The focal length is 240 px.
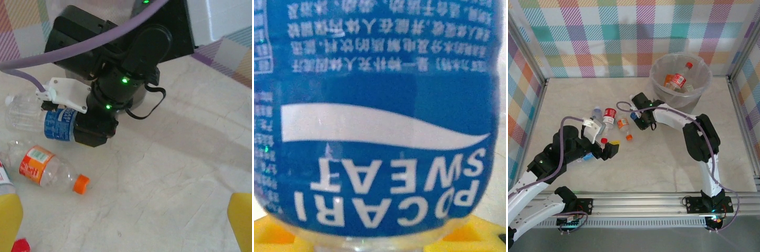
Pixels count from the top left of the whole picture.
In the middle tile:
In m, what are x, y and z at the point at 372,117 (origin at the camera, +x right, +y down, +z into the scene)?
(-0.001, -0.002, 0.042)

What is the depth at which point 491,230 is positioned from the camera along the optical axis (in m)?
0.07

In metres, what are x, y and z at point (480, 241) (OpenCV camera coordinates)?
(0.025, 0.029, 0.062)

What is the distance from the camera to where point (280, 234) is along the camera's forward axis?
0.07 meters

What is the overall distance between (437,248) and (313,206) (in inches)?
1.25

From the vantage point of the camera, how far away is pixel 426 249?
57 millimetres

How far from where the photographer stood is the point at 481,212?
0.14 m

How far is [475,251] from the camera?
5.9 centimetres

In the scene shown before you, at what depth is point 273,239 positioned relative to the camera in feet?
0.21

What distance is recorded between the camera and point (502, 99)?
0.453 ft

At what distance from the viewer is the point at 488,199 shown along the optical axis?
0.14 m
